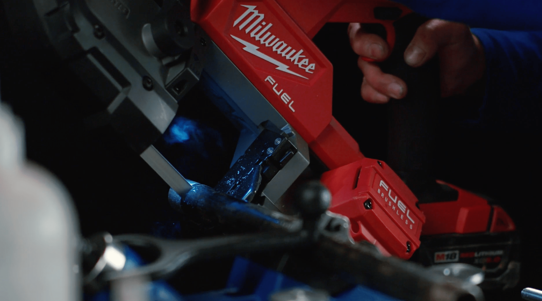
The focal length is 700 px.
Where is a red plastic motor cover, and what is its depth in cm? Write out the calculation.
Location: (382, 209)
Edge pixels: (338, 168), (417, 248)
Apparent span = √((417 - 338)² + (248 - 168)²) = 112 px
Actual span ≈ 10.2 cm
Distance = focal length × actual span / apparent span = 700 × 10.2 / 112 = 63.7 cm
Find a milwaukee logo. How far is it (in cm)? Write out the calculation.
Location: (270, 41)
Edge pixels: (237, 18), (308, 78)
Apparent span = √((308 - 237)² + (78 - 18)²) = 93 px
Actual span ≈ 7.8 cm
Distance = focal length × actual span / apparent span = 700 × 7.8 / 93 = 58.7 cm
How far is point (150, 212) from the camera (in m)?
0.582
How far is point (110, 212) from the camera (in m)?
0.574
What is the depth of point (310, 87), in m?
0.619
